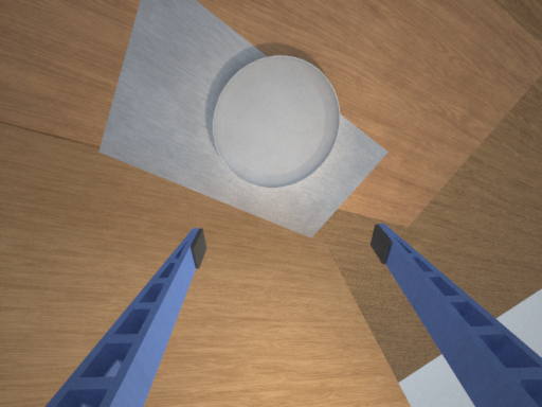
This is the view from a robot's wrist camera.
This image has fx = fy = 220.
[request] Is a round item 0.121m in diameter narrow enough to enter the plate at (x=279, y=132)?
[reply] yes
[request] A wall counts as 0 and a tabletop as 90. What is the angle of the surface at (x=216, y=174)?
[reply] about 90°
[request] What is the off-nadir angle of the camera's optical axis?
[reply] about 36°
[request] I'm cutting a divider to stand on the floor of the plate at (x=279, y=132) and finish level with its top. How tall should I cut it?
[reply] about 0.026m
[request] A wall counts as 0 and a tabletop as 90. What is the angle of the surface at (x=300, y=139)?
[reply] about 90°
